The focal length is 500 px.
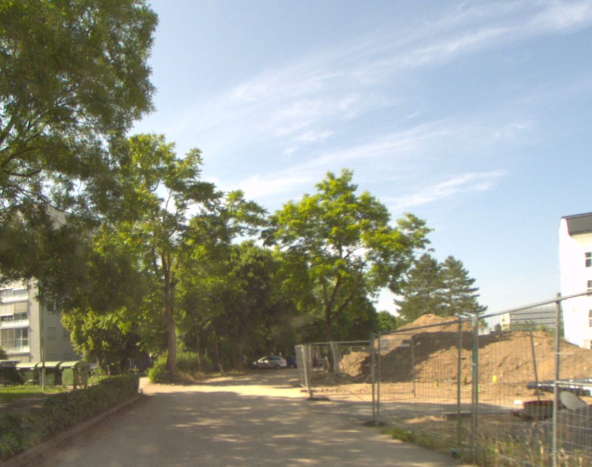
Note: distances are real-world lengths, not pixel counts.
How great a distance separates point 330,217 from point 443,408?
1450cm

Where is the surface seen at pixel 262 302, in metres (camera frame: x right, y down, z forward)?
(-2.58, 5.28, 39.68)

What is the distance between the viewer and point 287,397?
727 inches

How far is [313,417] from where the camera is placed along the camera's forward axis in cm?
1301

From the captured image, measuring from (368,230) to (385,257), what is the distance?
1.66m

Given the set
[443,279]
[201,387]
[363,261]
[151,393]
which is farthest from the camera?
[443,279]

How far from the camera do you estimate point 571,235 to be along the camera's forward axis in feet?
271

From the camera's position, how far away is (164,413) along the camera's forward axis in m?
13.5

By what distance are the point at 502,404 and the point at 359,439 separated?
317 inches

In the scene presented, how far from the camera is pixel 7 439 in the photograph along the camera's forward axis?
6.49 m

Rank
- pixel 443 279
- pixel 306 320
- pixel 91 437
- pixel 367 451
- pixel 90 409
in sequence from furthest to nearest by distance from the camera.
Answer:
1. pixel 443 279
2. pixel 306 320
3. pixel 90 409
4. pixel 91 437
5. pixel 367 451

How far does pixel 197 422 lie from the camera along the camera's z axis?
1146 centimetres

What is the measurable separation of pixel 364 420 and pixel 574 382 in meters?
9.17

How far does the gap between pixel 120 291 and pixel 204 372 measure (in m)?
20.4

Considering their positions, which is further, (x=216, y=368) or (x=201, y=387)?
(x=216, y=368)

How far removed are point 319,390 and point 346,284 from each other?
11.4 metres

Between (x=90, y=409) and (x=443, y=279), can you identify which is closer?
(x=90, y=409)

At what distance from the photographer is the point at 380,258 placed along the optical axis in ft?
87.5

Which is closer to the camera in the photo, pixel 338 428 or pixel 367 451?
pixel 367 451

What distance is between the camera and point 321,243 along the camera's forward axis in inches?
1121

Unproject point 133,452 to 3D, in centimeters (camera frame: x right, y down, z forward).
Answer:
(-268, 366, 771)

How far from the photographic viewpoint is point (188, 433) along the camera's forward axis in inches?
387

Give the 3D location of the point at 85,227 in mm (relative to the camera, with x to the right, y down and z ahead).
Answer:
(-4999, -248, 11604)
